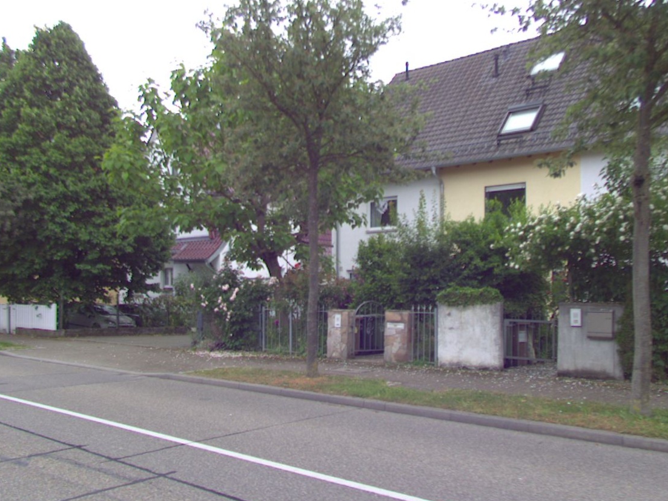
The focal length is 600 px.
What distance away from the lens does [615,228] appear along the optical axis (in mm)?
9183

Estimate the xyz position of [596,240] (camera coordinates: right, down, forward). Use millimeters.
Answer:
(3959, -142, 9292)

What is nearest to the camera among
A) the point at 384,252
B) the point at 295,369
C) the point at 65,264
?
the point at 295,369

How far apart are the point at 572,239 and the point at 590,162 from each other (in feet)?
33.8

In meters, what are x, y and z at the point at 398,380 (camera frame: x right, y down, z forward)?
(1.04, 2.05, 9.71)

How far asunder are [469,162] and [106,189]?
43.3 ft

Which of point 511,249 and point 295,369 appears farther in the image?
point 511,249

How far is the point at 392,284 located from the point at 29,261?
47.5 feet

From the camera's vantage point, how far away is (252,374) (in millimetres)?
10530

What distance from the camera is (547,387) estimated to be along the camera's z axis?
8.90 metres

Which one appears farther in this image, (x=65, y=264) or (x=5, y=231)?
(x=65, y=264)

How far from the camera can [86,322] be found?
80.5 ft

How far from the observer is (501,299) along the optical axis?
10.9 meters

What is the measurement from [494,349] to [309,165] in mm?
4603

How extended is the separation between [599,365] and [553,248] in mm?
1970

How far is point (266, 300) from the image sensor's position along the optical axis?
15.0 m

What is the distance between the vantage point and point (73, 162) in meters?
21.6

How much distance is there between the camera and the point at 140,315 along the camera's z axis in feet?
78.8

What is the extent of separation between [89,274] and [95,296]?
176cm

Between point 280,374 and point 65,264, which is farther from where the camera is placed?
point 65,264

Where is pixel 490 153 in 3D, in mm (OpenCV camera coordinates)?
(5097, -3064, 20144)

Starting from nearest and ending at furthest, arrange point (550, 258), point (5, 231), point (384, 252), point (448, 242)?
1. point (550, 258)
2. point (448, 242)
3. point (384, 252)
4. point (5, 231)

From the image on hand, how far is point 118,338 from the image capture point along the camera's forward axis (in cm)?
2121
